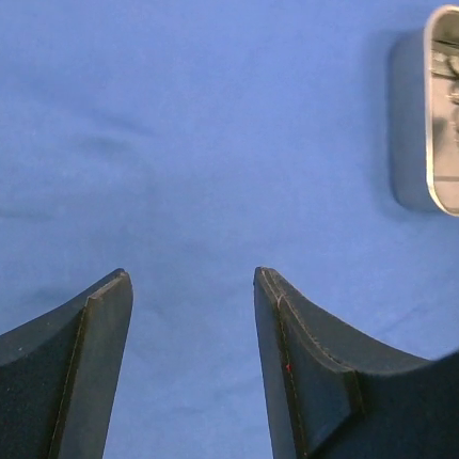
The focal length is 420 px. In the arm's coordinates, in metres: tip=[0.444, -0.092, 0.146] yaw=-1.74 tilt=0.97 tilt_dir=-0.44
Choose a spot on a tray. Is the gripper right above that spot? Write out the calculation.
Tray: at (411, 124)
Going straight down, the gripper lands at: (128, 263)
Gap right in the picture ≈ 0.210 m
Gap up in the picture ≈ 0.101 m
Picture right, in the arm's axes = (cos(yaw), sin(yaw)) = (cos(-1.74), sin(-1.74)) = (-0.168, -0.986)
Picture up, in the arm's axes = (-sin(yaw), cos(yaw)) = (0.986, -0.168)
Move = gap right × picture right + gap up × picture up = 0.210 × (-0.168, -0.986) + 0.101 × (0.986, -0.168) = (0.064, -0.224) m
New position = tip + move = (0.444, -0.092) + (0.064, -0.224) = (0.508, -0.316) m
Length of the move = √(0.064² + (-0.224)²) = 0.233 m
Lined up (within 0.02 m)? 0.233 ≥ 0.02, so no
